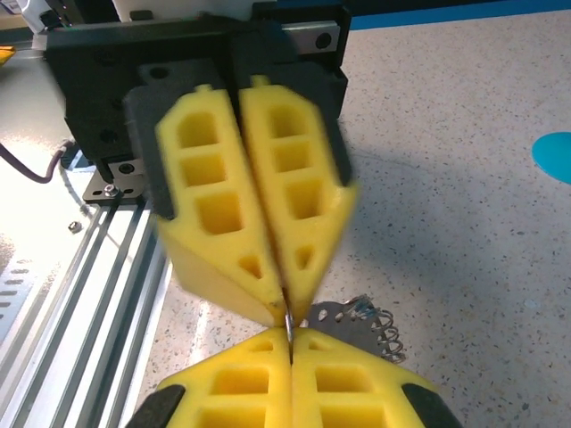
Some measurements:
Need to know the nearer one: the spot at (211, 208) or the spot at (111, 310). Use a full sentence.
Depth-wise, of the spot at (211, 208) and the spot at (111, 310), the nearer is the spot at (211, 208).
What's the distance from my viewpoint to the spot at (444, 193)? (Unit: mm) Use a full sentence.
The spot at (444, 193) lies at roughly 322 millimeters from the camera.
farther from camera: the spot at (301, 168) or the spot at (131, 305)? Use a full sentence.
When the spot at (301, 168) and the spot at (131, 305) are compared by camera distance, the farther is the spot at (131, 305).
